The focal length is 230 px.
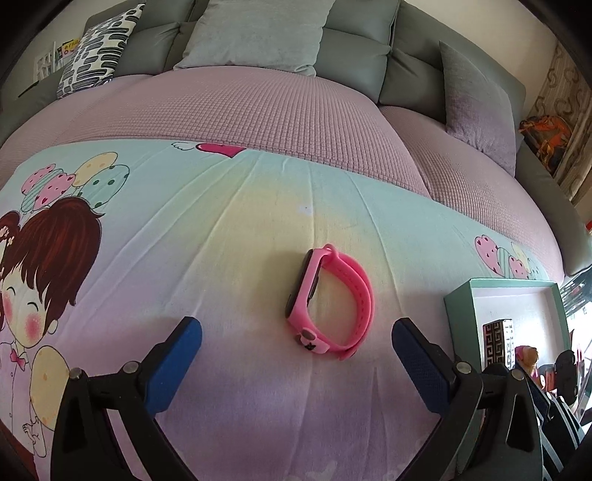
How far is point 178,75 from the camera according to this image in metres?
0.37

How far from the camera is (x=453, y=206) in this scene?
0.30m

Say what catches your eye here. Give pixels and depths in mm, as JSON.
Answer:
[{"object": "cartoon-printed sheet", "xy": [221, 229], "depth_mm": 149}, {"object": "pink watch", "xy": [329, 302], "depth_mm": 138}]

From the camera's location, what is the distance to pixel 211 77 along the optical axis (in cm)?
35.5

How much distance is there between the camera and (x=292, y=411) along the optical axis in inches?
3.88

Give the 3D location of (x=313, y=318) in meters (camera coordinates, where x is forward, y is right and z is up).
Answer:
(0.130, 0.011, -0.037)

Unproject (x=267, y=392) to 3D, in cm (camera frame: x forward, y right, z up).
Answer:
(10.2, -1.4, -7.1)

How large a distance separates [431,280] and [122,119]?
0.47 m

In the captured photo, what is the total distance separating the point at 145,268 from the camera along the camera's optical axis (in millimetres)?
122

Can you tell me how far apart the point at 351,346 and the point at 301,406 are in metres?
0.04

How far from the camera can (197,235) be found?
0.14 m

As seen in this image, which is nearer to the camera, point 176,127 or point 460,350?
point 460,350

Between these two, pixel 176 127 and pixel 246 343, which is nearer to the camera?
pixel 246 343

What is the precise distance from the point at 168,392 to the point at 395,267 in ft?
0.54

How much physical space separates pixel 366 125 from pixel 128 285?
403mm

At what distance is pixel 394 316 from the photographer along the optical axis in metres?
0.14

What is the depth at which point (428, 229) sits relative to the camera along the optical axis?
19.8 centimetres

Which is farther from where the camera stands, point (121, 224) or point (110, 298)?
point (121, 224)
